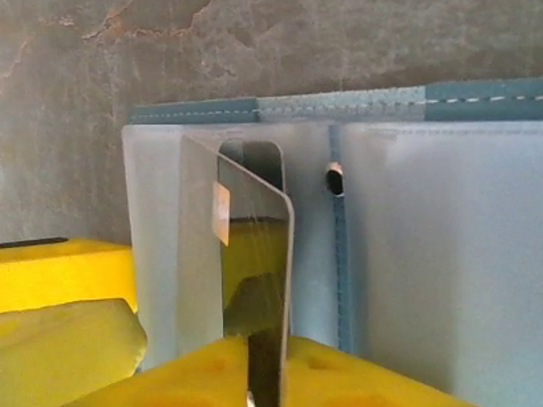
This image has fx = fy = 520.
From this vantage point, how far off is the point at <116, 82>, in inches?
6.6

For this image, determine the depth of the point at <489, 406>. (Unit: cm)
7.8

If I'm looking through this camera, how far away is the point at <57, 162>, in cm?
22.0

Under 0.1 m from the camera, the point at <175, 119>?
No.

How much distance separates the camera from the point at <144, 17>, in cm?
14.9

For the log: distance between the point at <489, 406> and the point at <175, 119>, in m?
0.101

